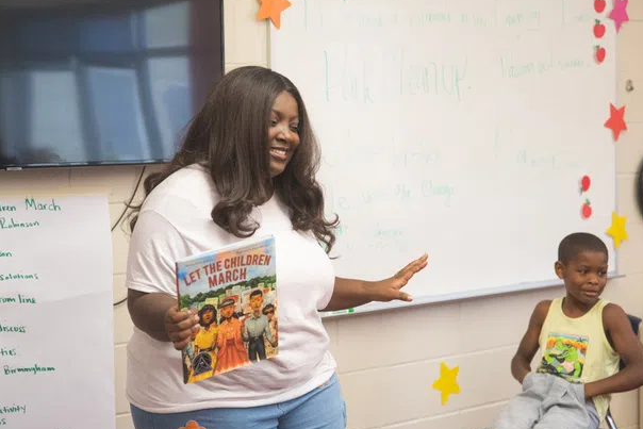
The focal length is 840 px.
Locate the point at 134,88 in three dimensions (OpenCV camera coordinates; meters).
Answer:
(-0.48, -0.32, 2.17)

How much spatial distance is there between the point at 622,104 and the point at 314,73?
52.2 inches

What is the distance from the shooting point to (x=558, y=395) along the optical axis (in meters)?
2.41

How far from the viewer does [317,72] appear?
248 cm

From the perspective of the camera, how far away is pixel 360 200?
2586 millimetres

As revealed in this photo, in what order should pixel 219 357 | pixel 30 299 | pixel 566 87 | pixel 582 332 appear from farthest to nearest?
pixel 566 87 > pixel 582 332 > pixel 30 299 > pixel 219 357

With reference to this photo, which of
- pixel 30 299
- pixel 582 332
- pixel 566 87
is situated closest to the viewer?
pixel 30 299

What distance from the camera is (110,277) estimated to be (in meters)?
2.21

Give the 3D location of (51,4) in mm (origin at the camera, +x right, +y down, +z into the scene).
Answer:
(-650, -505, 2034)

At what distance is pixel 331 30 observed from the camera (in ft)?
8.19

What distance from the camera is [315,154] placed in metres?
1.85

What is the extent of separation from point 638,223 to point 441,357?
100 centimetres

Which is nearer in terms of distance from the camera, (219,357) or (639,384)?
(219,357)

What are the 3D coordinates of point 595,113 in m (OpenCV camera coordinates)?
(0.99, -0.37, 3.06)

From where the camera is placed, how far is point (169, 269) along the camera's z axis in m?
1.54

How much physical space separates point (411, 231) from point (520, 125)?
0.57 metres

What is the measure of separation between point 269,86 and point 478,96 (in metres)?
1.28

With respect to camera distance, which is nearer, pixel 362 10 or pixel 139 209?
pixel 139 209

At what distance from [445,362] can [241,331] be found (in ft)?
4.80

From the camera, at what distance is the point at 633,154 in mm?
3192

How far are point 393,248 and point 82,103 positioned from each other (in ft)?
3.47

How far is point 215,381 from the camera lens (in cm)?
156

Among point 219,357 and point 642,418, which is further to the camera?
point 642,418
